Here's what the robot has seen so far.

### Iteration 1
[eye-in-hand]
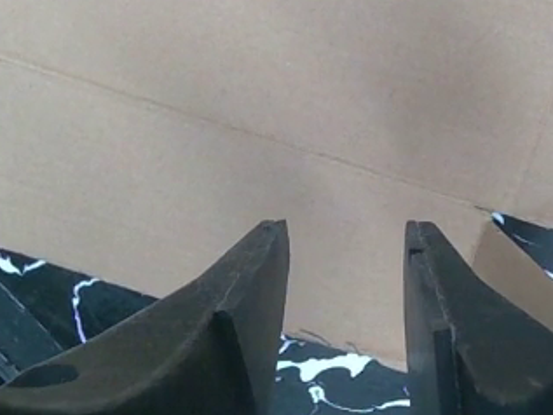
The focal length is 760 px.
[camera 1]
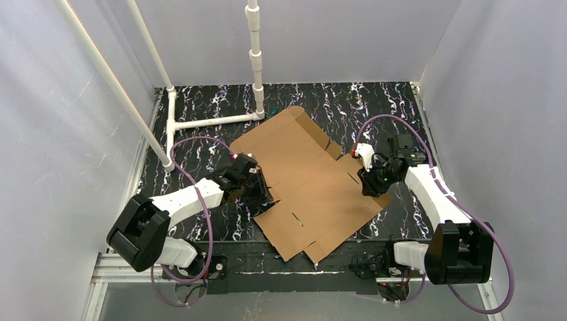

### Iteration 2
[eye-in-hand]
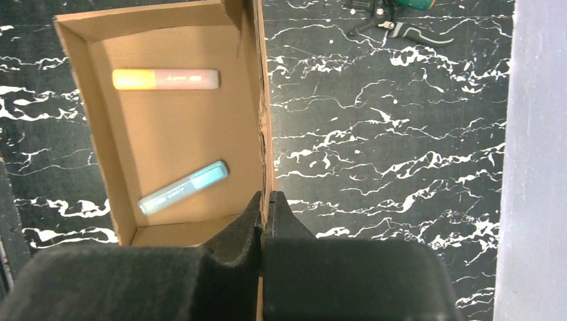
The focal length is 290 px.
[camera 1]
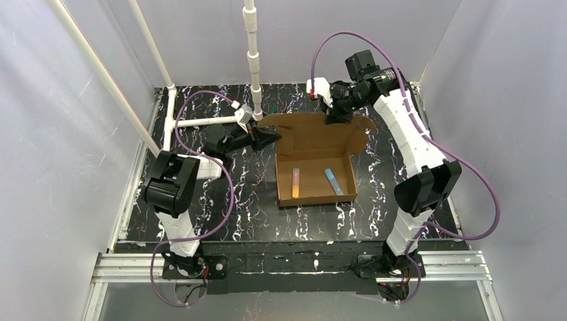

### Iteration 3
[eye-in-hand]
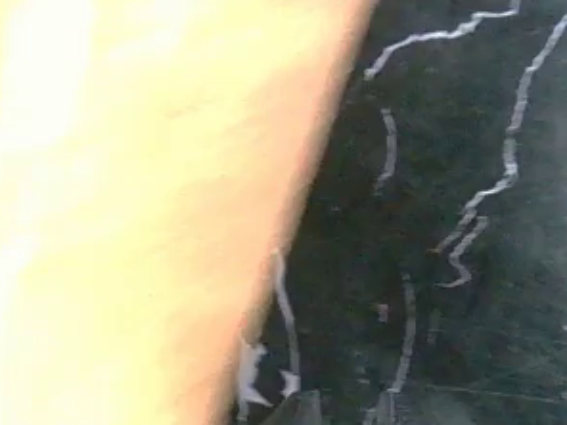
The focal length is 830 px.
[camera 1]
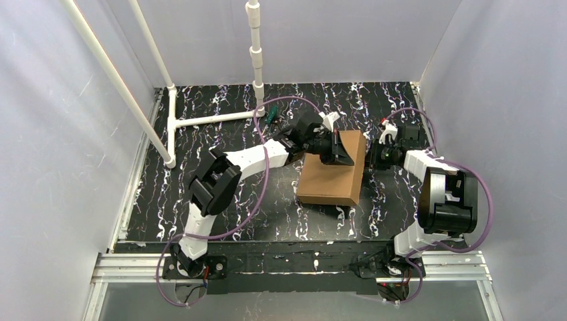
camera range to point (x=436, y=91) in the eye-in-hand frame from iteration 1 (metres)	0.204
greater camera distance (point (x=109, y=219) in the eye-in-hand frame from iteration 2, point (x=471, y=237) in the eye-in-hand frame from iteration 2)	point (x=471, y=237) in the eye-in-hand frame from iteration 2
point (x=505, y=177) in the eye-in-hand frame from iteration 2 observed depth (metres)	0.476
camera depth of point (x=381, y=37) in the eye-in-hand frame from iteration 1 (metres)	0.202
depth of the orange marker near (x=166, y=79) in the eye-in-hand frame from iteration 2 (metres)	0.337
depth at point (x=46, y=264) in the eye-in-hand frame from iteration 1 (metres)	0.260
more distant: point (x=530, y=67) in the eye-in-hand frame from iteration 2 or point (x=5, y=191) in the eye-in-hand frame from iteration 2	point (x=530, y=67) in the eye-in-hand frame from iteration 2
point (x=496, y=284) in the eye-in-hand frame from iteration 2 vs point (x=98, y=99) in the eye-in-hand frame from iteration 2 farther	point (x=496, y=284) in the eye-in-hand frame from iteration 2
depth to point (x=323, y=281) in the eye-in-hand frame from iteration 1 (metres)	0.235
